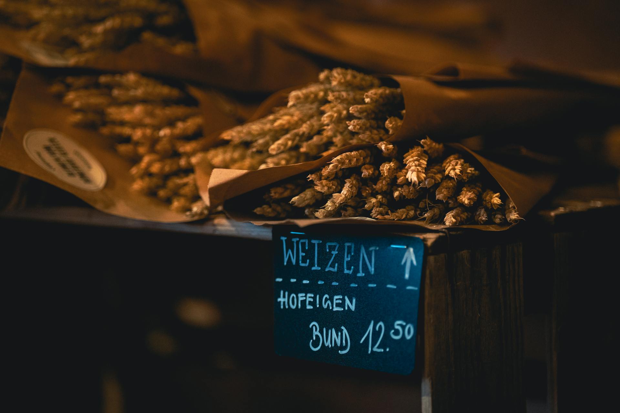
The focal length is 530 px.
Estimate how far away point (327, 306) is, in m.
0.347
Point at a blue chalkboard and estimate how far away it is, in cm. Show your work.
Pixel: (347, 298)
Opposite edges: (274, 269), (417, 326)
Apparent span = sqrt((417 - 274)^2 + (326 - 269)^2) = 154 px
Real span ≈ 9.8 cm
Distance from the camera = focal length * real span / apparent span = 530 * 9.8 / 154 = 33.7 cm
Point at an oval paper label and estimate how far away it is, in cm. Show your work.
Pixel: (64, 159)
Opposite edges: (25, 134), (105, 184)
Apparent span = sqrt((105 - 25)^2 + (184 - 134)^2) = 94 px
Real span ≈ 8.2 cm
Distance from the camera = focal length * real span / apparent span = 530 * 8.2 / 94 = 46.2 cm
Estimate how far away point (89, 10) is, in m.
0.524
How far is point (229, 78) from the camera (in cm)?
53.7
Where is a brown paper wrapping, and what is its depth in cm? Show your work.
Pixel: (503, 175)
Opposite edges: (212, 195), (552, 185)
Apparent span = sqrt((552 - 212)^2 + (195 - 185)^2) = 340 px
Real span ≈ 23.1 cm
Distance from the camera = focal length * real span / apparent span = 530 * 23.1 / 340 = 36.0 cm
